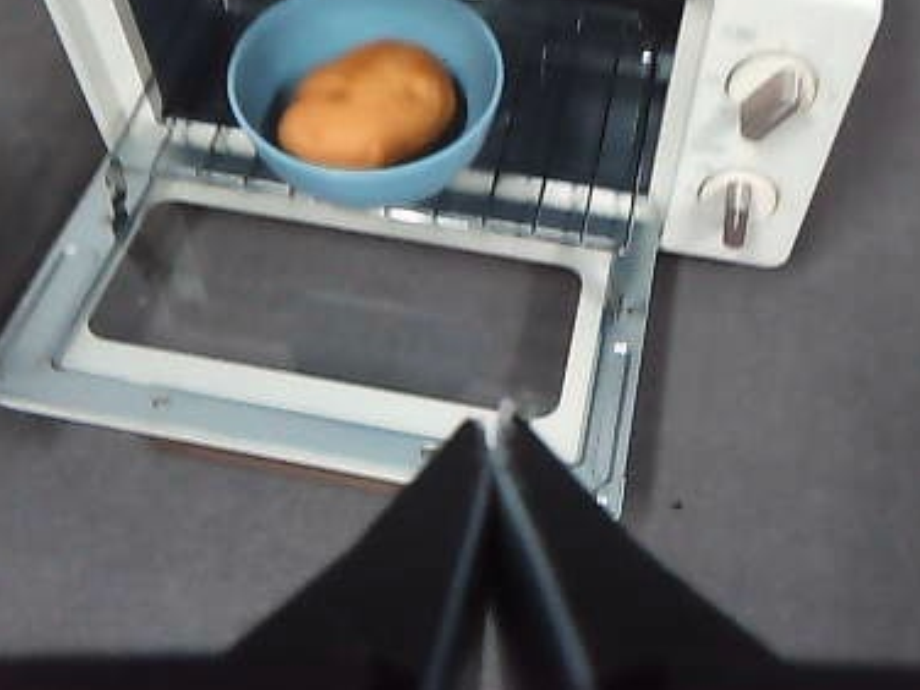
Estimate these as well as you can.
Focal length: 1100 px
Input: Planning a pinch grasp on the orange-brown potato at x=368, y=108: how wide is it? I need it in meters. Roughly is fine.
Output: About 0.08 m across.
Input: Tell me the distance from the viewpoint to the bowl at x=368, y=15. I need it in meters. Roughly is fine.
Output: I'd estimate 0.52 m.
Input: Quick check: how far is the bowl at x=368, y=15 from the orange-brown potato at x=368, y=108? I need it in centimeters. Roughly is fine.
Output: Around 7 cm, point to point.
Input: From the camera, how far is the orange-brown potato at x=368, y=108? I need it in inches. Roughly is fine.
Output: I'd estimate 19 in.
